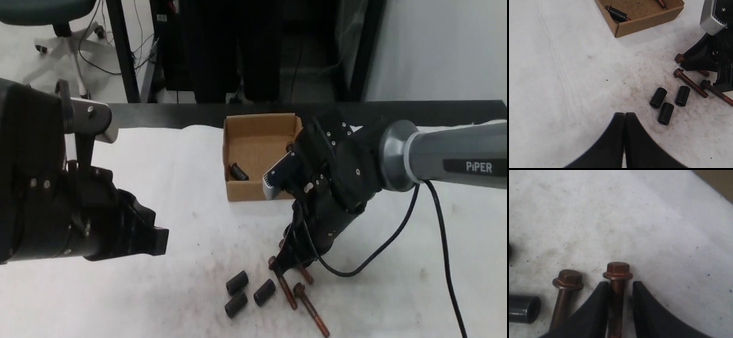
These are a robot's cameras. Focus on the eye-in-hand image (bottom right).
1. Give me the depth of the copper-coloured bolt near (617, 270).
roughly 4.3 inches
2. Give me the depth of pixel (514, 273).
roughly 5.0 inches
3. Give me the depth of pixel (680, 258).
roughly 4.9 inches
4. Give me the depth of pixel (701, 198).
roughly 4.9 inches
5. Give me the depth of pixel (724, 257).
roughly 4.9 inches
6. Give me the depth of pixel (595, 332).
roughly 2.5 inches
